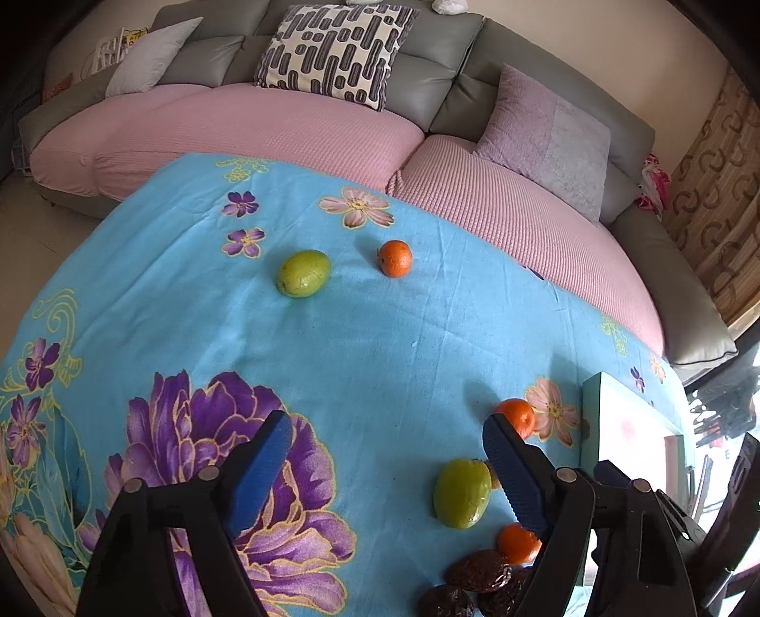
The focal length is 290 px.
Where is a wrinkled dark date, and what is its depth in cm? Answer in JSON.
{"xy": [484, 570], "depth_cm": 14.1}
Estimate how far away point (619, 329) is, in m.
0.388
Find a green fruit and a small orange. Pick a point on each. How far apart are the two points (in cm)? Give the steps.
Green fruit: pixel (463, 485), depth ≈ 16.5 cm
Small orange: pixel (394, 256), depth ≈ 26.3 cm
Gap across the image ≈ 17.4 cm
Depth gap = 26.3 - 16.5 = 9.8 cm
Distance = √(gap across the image² + depth gap²) = √(17.4² + 9.8²) = 20.0 cm
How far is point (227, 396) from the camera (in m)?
0.175
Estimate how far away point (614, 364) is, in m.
0.332
